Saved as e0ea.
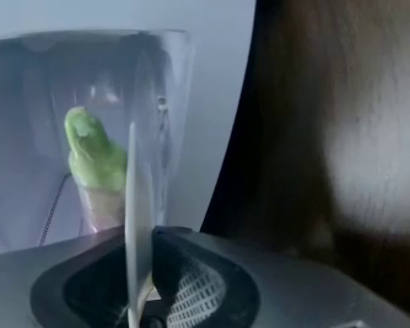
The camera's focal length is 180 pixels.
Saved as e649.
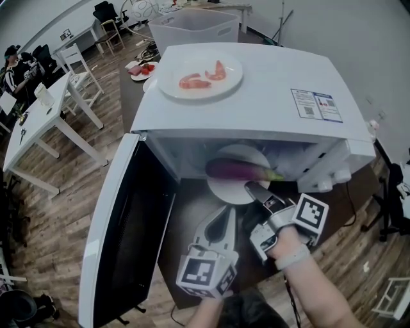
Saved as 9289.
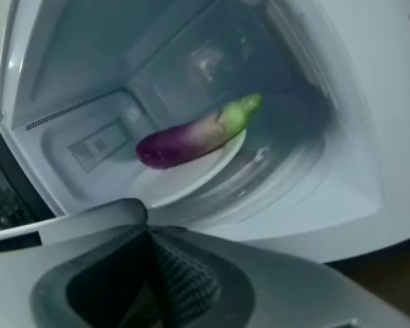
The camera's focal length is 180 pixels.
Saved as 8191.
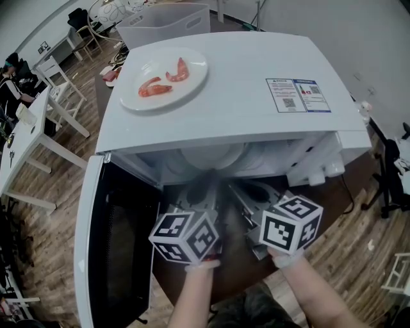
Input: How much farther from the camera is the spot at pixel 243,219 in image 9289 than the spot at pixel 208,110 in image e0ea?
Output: 2.3 centimetres.
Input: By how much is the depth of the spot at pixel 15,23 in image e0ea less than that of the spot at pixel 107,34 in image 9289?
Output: 10.0 centimetres.
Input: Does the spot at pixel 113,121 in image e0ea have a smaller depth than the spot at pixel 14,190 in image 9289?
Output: No.
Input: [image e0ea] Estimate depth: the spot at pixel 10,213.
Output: 13.9 centimetres.
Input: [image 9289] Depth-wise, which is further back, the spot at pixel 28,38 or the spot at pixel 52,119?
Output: The spot at pixel 52,119.
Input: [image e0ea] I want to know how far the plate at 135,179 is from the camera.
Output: 9.6 centimetres.
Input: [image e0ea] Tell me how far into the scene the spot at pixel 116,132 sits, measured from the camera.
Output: 34.3 centimetres.
